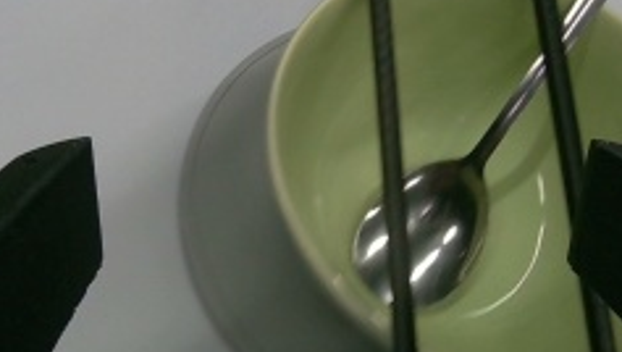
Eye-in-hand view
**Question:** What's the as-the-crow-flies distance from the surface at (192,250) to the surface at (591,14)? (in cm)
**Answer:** 14.5

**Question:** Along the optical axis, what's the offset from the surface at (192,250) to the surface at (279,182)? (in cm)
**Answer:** -5.8

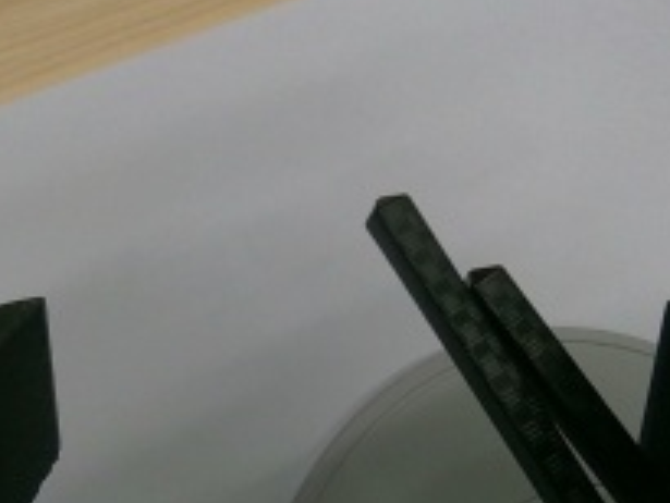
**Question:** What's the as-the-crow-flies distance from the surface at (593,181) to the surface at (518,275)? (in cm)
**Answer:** 4.0

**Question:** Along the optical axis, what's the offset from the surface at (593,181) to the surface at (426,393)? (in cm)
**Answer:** -3.9

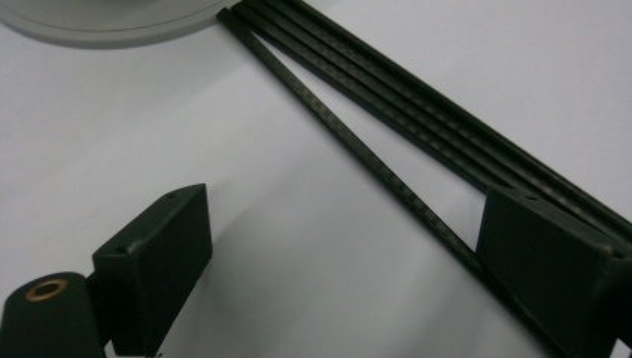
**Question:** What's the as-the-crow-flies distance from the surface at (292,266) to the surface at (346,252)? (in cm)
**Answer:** 1.7

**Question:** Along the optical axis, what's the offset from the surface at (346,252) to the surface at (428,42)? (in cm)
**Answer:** 3.8

